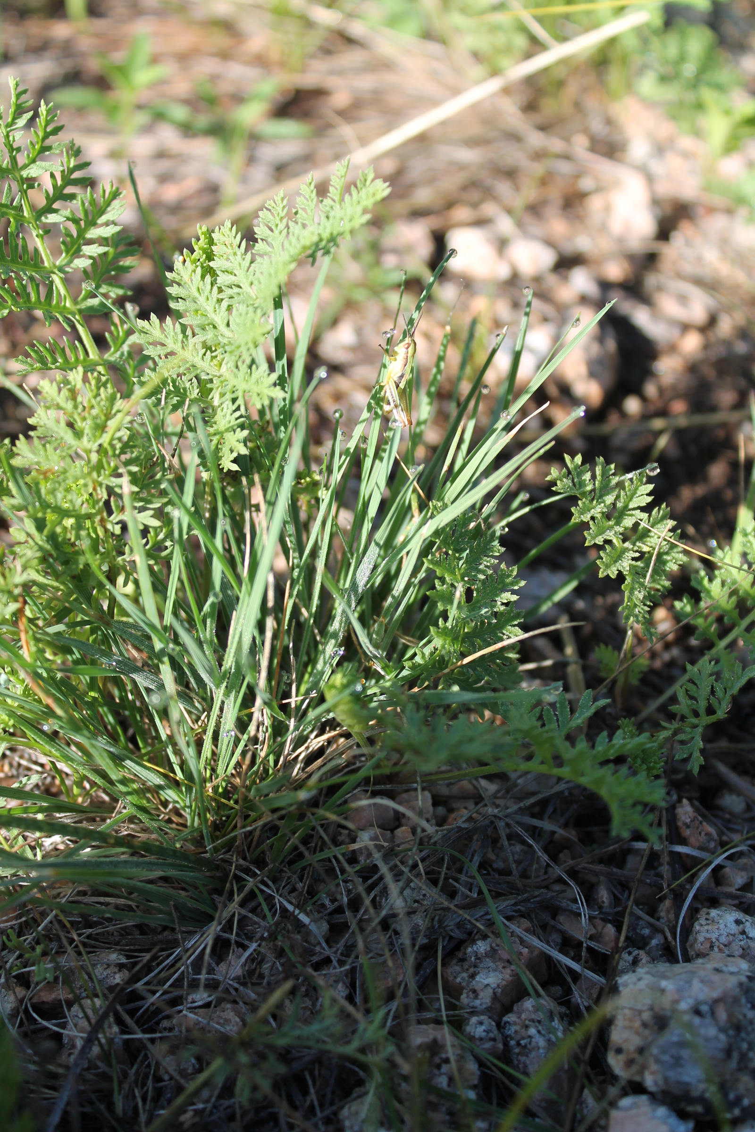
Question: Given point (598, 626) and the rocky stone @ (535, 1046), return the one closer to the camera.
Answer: It looks like the rocky stone @ (535, 1046) is nearer.

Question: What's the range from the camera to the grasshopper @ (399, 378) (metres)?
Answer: Looks like 0.241 metres.

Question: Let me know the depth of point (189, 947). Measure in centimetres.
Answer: It's roughly 23.4 centimetres from the lens.

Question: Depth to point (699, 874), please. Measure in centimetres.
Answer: 25.9 centimetres, roughly.

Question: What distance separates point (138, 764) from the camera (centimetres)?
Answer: Its depth is about 24.4 centimetres.

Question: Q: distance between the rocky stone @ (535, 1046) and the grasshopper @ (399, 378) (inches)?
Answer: It's about 6.1 inches.

